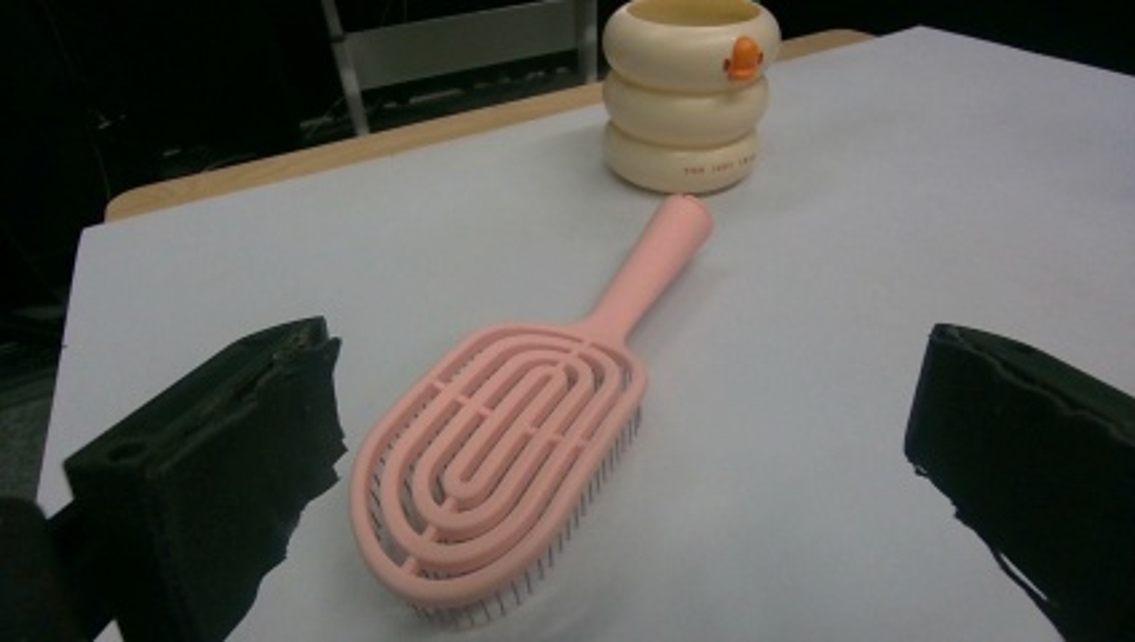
With y measured downward from the top of the image, whose center has the higher y number, the handle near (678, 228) or the hairbrush?

The hairbrush

Imagine a barrier running down the right edge of the frame. Which would be nearer to it sideways, the handle or the hairbrush?

The handle

If the image were wrongly displayed as its mirror image, which way would one look from the hairbrush to find the handle, left or right?

Left

